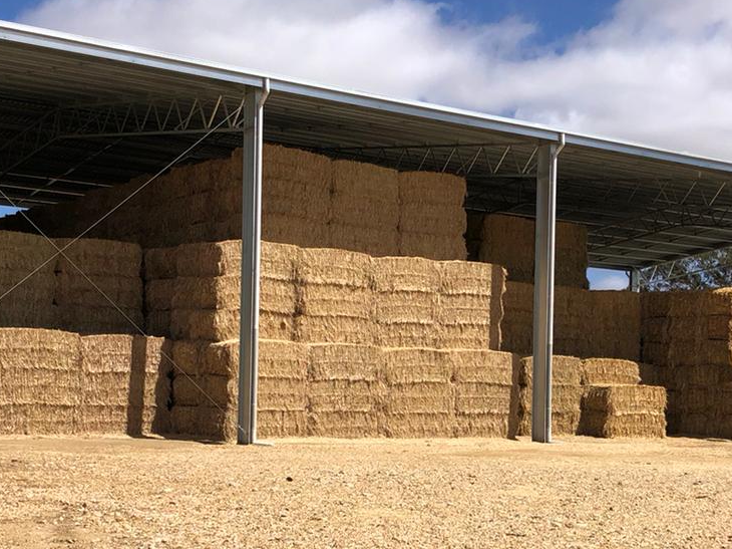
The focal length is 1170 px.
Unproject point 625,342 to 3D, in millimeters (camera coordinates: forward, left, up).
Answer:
(32249, -7109, -1890)

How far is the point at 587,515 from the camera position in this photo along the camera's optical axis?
1164 cm

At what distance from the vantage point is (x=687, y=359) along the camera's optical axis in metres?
31.3

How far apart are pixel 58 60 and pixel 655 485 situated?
1195 centimetres

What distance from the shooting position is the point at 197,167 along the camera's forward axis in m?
24.5

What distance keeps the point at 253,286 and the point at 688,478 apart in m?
8.67

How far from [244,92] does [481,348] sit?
820cm

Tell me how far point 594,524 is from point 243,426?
11.0m

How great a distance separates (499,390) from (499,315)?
2003mm

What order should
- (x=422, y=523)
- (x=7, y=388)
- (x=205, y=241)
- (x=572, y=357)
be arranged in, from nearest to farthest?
(x=422, y=523), (x=7, y=388), (x=205, y=241), (x=572, y=357)

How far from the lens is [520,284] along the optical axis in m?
29.0

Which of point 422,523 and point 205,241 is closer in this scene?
point 422,523

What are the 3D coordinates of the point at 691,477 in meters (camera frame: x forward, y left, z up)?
(16.09, -4.50, -2.80)

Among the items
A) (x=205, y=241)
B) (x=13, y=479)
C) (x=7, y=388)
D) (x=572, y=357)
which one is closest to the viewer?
(x=13, y=479)

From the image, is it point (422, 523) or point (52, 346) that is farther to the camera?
point (52, 346)

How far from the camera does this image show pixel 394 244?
85.2ft

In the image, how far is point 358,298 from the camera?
24350 millimetres

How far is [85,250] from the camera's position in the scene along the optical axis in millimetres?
23210

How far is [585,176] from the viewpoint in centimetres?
3100

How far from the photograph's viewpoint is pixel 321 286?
77.8ft

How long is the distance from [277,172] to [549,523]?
14.0 meters

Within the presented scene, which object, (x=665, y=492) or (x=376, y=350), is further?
(x=376, y=350)

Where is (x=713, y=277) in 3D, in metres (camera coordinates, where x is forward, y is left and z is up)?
(69.90, -20.54, -0.24)
